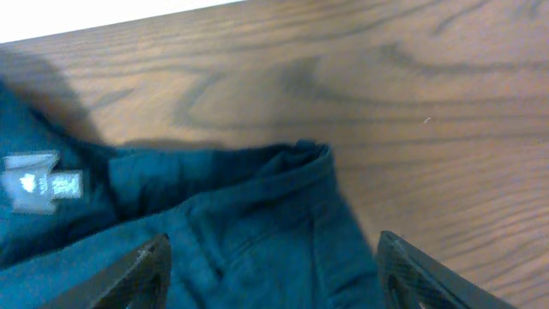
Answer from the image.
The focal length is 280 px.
For this frame, decide whether the end effector is aligned with the navy cloth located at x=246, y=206 to within 20 mm. Return a boolean.
false
Find the depth of the navy cloth. Roughly is fine.
180 mm
